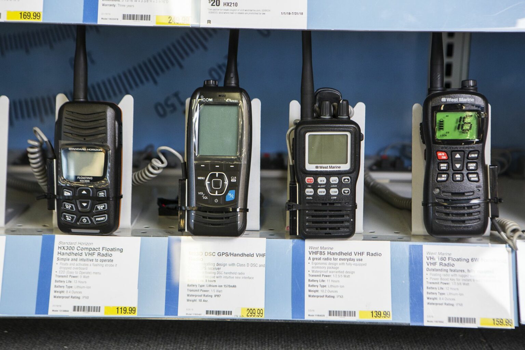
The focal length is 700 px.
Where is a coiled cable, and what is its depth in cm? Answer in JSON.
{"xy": [38, 157], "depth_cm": 70.5}
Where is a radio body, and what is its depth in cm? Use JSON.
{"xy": [218, 160], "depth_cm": 64.1}
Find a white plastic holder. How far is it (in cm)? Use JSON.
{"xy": [125, 157], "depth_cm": 67.2}
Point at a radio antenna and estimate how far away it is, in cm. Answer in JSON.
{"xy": [307, 77], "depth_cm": 68.2}
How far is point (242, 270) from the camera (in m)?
0.64
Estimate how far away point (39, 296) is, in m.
0.64
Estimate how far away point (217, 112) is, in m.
0.64
